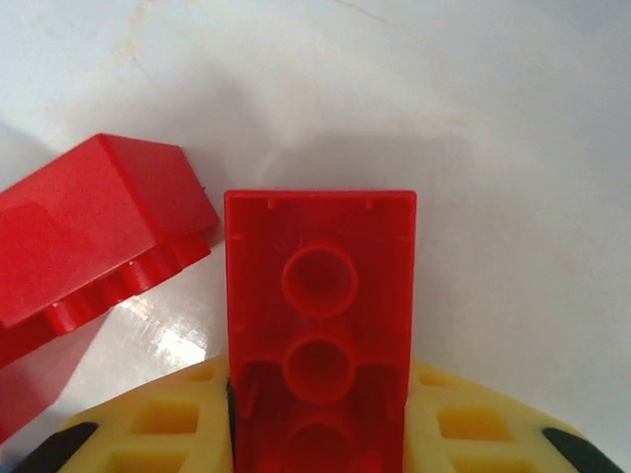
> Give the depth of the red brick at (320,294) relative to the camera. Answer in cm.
7.2 cm.
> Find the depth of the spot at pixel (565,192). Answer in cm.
8.8 cm.
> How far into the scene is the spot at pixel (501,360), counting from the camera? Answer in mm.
94 mm.
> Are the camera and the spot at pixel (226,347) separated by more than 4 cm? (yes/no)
Yes.
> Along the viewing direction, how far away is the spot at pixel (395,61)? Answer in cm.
8.6 cm.
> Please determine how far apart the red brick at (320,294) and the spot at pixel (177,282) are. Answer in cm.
4.1 cm.
